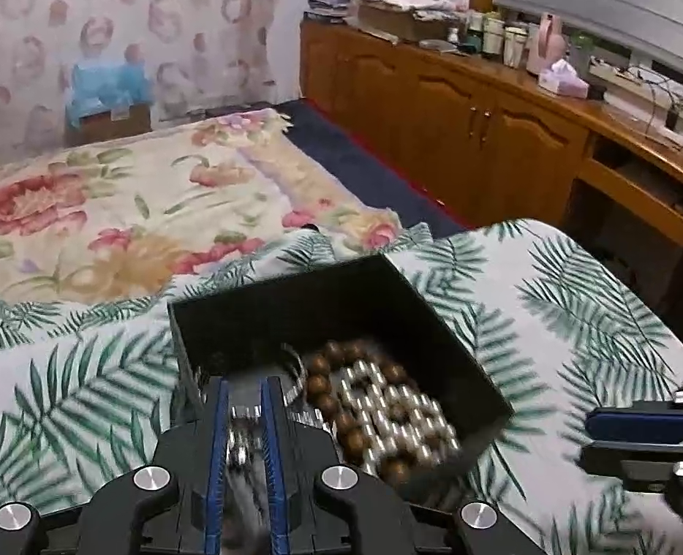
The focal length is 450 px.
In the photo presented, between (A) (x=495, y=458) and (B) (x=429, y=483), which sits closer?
(B) (x=429, y=483)

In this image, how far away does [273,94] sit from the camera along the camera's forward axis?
2.067 metres

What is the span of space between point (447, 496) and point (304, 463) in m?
0.160

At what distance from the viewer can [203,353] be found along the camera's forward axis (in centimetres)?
23.4

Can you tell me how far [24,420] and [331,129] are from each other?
1.234m

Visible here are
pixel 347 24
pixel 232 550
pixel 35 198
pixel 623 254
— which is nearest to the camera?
pixel 232 550

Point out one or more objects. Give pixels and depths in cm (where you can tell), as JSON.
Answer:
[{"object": "ring-patterned curtain", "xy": [27, 1]}, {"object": "wooden cabinet", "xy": [502, 132], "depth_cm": 134.9}, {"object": "palm-leaf cloth", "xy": [42, 425], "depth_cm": 20.0}, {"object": "black box", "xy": [422, 322], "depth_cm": 24.2}, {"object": "floral bedspread", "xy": [71, 227], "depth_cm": 81.1}]

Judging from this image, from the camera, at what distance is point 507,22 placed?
1.581 metres

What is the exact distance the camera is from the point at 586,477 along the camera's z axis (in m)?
0.225

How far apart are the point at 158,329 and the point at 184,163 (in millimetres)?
932

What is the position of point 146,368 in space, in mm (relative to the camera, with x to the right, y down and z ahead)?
(-113, 54, 243)

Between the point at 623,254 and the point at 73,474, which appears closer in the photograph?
the point at 73,474

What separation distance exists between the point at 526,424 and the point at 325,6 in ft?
7.060

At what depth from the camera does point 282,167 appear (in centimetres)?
111.9

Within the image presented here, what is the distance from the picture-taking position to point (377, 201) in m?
1.018

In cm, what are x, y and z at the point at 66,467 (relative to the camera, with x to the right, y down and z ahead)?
(-13.7, 10.0, 18.5)

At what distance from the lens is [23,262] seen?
70.4 cm

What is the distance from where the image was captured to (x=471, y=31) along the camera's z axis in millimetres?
1612
